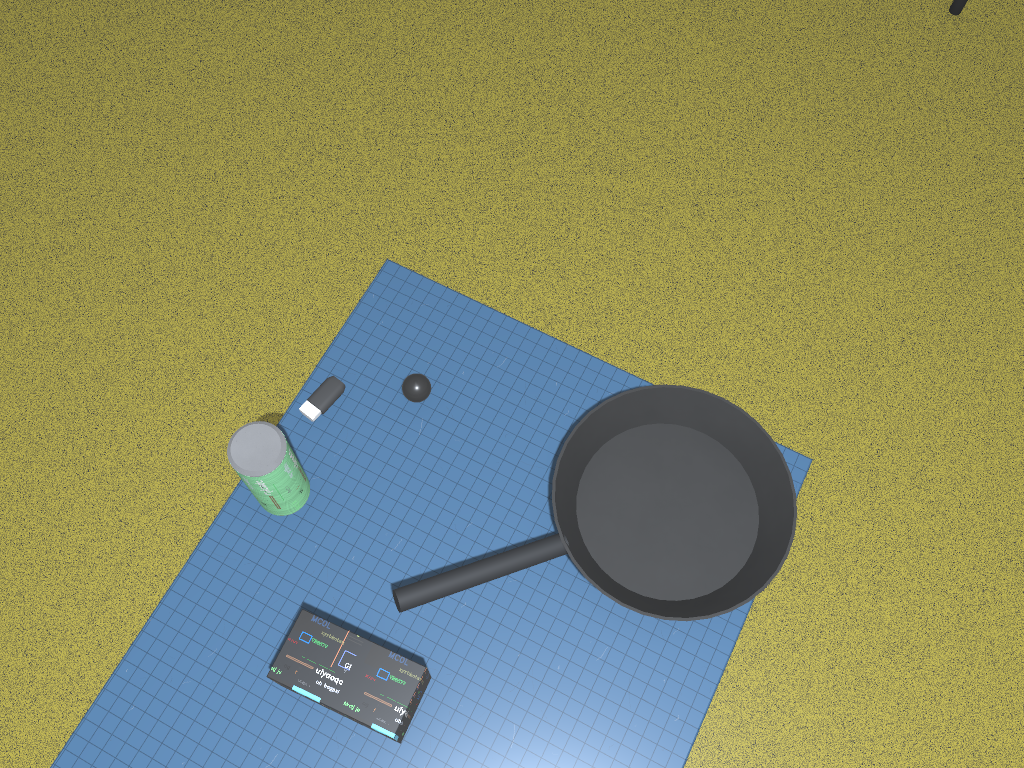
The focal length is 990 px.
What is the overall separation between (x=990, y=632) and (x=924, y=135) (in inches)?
42.47

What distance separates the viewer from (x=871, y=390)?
1.93 m

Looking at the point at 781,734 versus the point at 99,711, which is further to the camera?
the point at 781,734

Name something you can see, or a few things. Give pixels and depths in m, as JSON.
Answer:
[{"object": "ball", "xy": [416, 387], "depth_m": 1.024}, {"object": "plug", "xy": [322, 398], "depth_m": 1.034}]

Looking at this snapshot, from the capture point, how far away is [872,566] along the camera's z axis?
1.79 m

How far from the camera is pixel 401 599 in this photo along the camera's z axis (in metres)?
0.89

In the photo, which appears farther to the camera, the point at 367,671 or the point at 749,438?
the point at 749,438

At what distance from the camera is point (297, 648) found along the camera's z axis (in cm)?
87.4

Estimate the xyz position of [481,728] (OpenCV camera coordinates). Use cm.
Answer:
(-2.8, 32.1, 92.0)

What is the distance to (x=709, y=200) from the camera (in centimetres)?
209.9

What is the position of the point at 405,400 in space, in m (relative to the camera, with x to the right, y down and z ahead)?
(-0.113, 0.018, 1.050)

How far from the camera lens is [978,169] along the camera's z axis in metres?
2.14

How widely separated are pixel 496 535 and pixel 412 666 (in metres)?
0.17

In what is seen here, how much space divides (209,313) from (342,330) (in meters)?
0.99

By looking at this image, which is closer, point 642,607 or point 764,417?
point 642,607

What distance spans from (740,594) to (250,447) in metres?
0.48

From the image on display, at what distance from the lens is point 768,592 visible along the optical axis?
5.800 ft

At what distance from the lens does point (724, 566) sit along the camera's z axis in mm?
981
